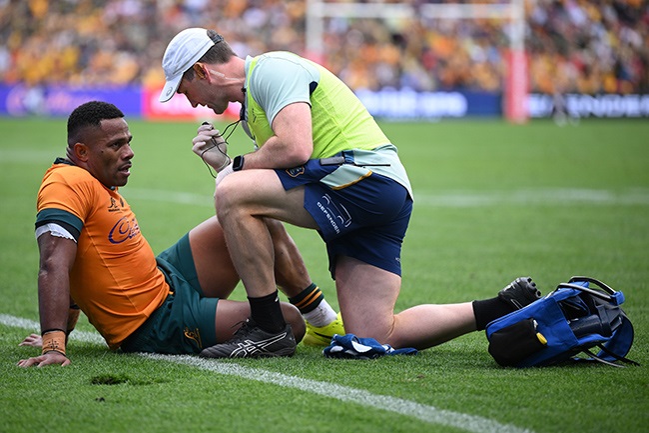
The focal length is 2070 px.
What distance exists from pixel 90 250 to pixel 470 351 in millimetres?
2122

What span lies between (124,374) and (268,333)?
3.75 ft

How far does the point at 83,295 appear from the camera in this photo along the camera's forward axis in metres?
10.1

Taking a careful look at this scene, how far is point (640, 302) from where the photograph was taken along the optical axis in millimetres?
13516

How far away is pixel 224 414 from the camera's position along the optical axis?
7.92 metres

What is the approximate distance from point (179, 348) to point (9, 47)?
6200cm

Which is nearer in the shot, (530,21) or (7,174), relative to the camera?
(7,174)

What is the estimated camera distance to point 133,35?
70875 millimetres

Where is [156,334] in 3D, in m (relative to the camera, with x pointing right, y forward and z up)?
(-0.84, 10.32, -0.59)

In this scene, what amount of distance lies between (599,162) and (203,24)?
34.7 m

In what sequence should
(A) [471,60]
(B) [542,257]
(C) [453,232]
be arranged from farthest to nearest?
(A) [471,60], (C) [453,232], (B) [542,257]

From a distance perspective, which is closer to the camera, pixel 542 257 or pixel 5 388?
pixel 5 388

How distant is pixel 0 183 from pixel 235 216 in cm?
2130

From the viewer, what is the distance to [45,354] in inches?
375

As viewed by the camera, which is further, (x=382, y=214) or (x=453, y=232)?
(x=453, y=232)

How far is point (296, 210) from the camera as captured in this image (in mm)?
10086

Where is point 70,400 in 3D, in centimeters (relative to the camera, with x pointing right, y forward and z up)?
(-103, 836, -74)

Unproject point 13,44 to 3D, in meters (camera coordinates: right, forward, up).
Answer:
(-10.75, 71.56, 5.94)

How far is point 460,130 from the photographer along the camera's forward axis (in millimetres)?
57687

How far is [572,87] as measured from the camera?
226 feet

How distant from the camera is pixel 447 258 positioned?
1806cm

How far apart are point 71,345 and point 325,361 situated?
174 centimetres

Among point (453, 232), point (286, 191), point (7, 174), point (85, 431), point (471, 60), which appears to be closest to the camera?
point (85, 431)
